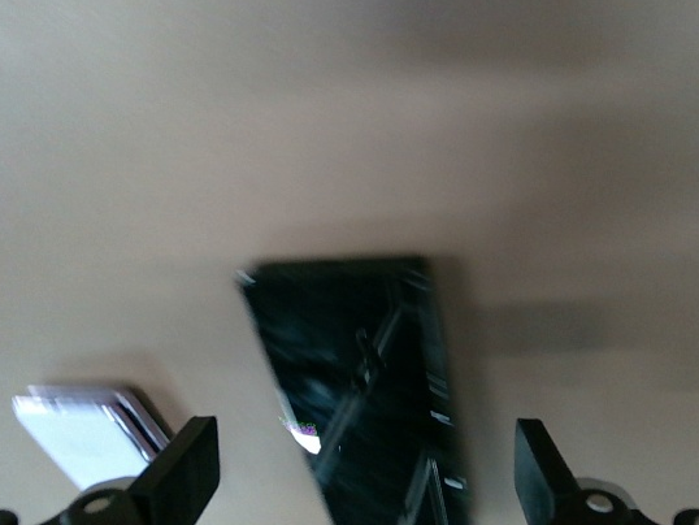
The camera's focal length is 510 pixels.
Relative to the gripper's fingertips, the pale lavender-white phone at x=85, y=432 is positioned 0.153m left, 0.046m down and 0.090m forward.
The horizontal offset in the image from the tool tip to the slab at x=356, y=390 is 0.007m left.
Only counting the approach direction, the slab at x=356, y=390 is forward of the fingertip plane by 0.038m.
